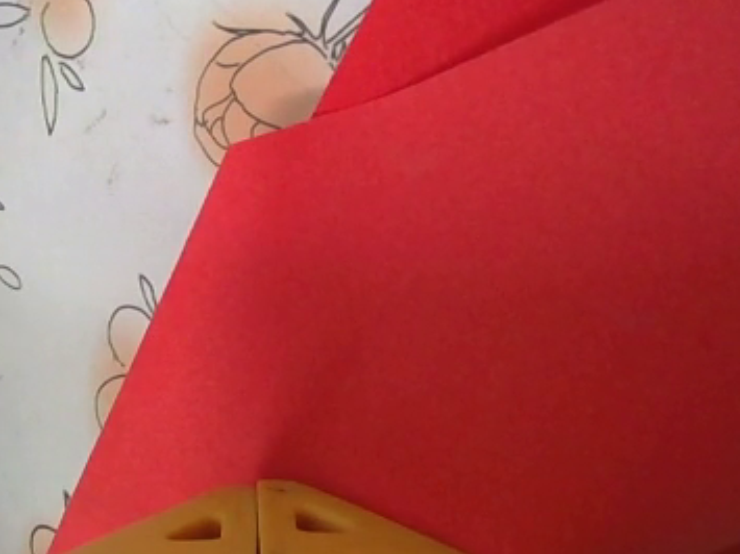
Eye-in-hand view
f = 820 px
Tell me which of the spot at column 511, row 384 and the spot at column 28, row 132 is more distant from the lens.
The spot at column 28, row 132 is the more distant one.
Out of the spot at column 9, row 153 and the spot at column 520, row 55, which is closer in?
The spot at column 520, row 55 sits closer.
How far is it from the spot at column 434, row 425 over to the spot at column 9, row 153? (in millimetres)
Roughly 71 mm in a straight line.
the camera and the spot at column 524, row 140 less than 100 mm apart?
yep
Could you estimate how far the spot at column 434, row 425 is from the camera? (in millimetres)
Looks like 79 mm.
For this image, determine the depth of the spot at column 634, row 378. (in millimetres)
69 mm, roughly.
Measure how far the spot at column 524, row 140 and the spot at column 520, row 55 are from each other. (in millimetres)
It comes to 7 mm.
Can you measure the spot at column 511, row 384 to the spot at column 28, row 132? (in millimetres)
It comes to 73 mm.
